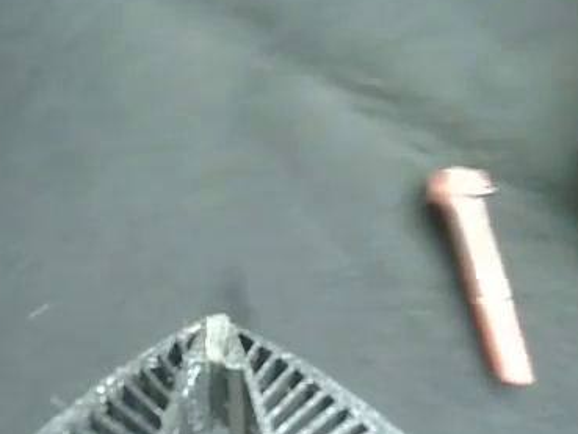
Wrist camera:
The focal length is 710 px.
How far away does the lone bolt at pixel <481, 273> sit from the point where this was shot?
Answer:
24 cm or so.
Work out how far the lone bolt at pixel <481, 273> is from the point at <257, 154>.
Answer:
Straight line: 8 cm.
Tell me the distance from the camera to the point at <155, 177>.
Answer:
About 23 cm from the camera.
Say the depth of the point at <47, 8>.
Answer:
Roughly 23 cm.
